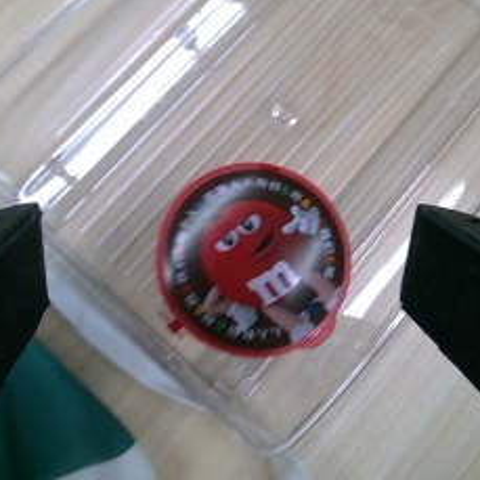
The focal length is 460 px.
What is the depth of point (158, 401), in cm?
21.7
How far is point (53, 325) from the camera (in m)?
0.221
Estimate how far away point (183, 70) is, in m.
0.245
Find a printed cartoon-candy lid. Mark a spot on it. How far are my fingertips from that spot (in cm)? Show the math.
Where the fingertips would meet: pixel (233, 236), depth ≈ 11.2 cm
Printed cartoon-candy lid: pixel (252, 254), depth ≈ 14.8 cm
Ahead = object depth - fingertip depth = 14.8 - 11.2 = 3.6 cm
Right of the fingertips ≈ 0.9 cm
Down from the fingertips ≈ 0.6 cm
Straight-line distance = √(ahead² + right² + down²) = √(3.6² + 0.9² + 0.6²) = 3.8 cm
